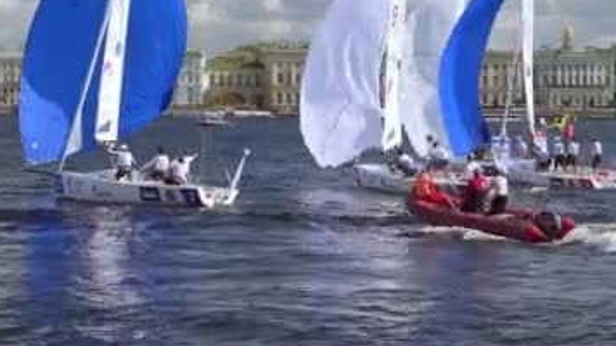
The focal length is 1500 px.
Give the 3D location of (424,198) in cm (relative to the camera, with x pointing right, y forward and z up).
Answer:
(199, 2564, -43)

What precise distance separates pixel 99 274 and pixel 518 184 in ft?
61.4

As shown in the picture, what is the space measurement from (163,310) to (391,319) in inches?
99.1

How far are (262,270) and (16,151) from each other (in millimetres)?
43798

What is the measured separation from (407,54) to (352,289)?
18068mm

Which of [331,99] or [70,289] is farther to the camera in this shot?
[331,99]

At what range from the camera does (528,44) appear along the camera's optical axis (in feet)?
123

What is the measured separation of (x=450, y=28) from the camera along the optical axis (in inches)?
1441

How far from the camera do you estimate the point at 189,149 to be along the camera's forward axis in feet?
250

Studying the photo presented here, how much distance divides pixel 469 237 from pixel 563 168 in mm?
13696

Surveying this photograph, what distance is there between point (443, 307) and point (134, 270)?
475cm

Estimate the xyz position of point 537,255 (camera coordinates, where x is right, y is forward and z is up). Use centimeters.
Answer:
(329, 2169, -118)

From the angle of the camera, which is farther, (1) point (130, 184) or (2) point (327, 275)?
(1) point (130, 184)

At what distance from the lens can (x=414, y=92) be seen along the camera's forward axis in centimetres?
3603

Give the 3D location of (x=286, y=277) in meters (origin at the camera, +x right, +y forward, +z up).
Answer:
(-0.28, 19.41, -1.35)

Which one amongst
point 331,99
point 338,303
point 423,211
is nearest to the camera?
point 338,303

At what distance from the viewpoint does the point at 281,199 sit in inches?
1299

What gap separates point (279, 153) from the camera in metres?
63.4

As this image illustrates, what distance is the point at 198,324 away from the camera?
15.7 m

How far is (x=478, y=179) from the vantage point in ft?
80.7

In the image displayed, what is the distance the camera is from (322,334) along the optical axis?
49.8 feet

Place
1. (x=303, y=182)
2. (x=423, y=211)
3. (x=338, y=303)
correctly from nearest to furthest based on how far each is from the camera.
(x=338, y=303), (x=423, y=211), (x=303, y=182)

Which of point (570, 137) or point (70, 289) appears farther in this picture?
point (570, 137)
